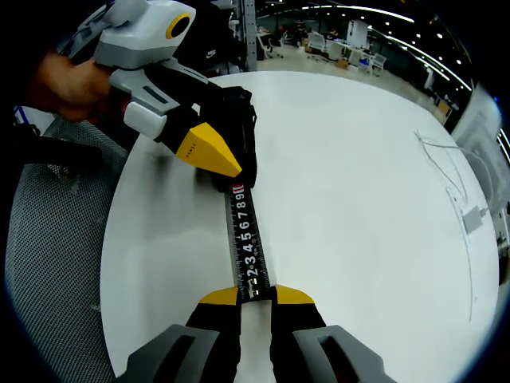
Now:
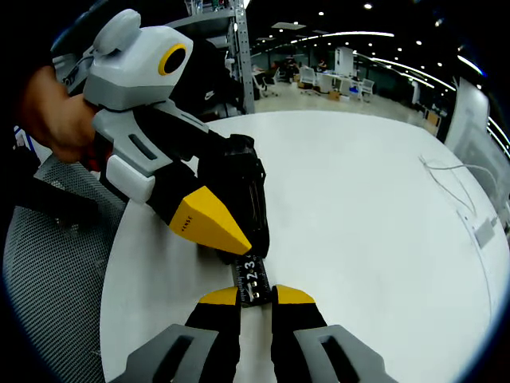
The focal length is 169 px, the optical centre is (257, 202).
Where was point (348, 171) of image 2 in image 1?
[338, 128]
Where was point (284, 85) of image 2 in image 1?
[290, 48]
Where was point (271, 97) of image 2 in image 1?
[276, 59]
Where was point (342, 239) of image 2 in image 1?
[324, 181]
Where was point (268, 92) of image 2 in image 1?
[273, 54]
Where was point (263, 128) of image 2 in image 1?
[263, 86]
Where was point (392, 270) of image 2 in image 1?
[370, 218]
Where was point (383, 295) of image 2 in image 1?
[360, 239]
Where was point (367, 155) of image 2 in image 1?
[360, 118]
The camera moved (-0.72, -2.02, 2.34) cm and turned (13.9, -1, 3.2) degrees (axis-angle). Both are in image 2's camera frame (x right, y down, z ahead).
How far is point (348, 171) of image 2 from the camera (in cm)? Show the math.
Match in image 1: (338, 128)
Lens distortion: too large to triangulate
Estimated depth ≈ 20.7 cm
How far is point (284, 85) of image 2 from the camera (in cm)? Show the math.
Match in image 1: (290, 48)
Lens distortion: too large to triangulate
Estimated depth ≈ 366.8 cm
